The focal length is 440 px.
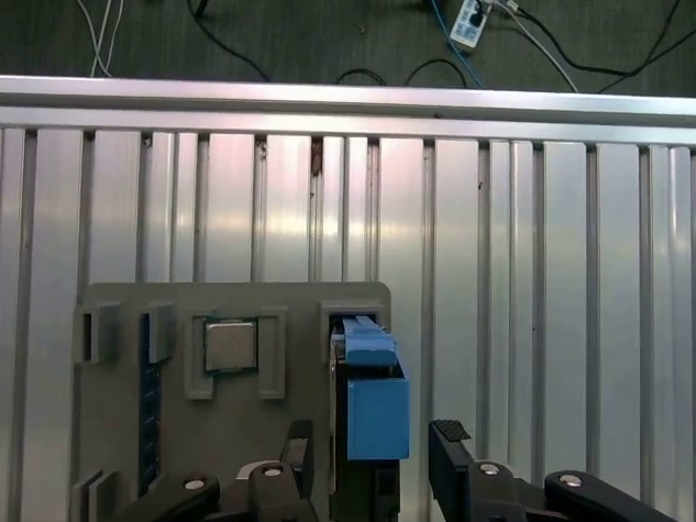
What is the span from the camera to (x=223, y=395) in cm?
29.0

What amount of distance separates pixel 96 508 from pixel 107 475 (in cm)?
2.0

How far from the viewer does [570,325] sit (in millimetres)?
310

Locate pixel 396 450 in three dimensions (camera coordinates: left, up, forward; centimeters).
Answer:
(-1.6, -6.3, 14.4)

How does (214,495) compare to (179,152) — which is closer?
(214,495)

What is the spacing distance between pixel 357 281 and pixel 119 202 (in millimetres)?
176

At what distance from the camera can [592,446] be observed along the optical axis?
0.308 m

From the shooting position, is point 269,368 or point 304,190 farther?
point 304,190

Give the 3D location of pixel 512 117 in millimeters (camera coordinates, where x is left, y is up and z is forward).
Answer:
(-121, 106, 320)

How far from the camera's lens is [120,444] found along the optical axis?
0.940ft

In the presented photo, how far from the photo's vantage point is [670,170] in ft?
1.051

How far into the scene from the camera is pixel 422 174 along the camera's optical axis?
1.027ft

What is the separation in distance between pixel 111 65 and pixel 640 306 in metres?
1.314

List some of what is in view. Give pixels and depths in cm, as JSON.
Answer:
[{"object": "small square chip", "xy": [231, 346], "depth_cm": 28.3}, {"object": "disk", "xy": [372, 414], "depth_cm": 14.3}]

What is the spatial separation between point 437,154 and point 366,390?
0.215 m

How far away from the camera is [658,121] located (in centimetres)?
32.3

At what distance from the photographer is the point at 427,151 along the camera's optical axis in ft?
1.050
